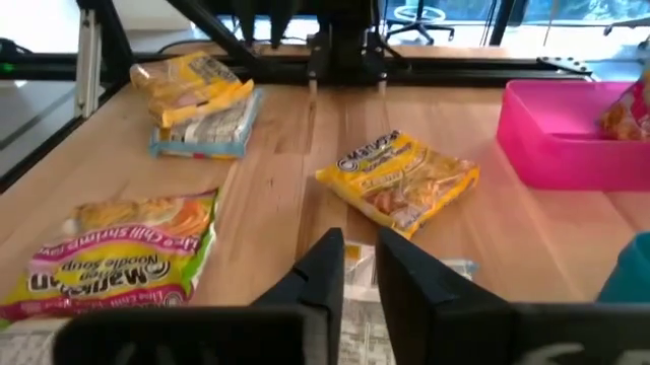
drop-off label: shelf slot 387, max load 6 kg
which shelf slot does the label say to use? the label says shelf slot 387.
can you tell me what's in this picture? a black gripper is over a wooden tabletop with several packets of instant noodles scattered on it, plus a pink bin and part of a teal object on the right.
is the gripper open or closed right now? it's slightly open, with a narrow gap between the two black fingers.
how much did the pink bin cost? i can't tell the bin's price from a photo.
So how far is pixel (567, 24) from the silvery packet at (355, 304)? 428.4 centimetres
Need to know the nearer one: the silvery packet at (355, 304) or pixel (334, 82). The silvery packet at (355, 304)
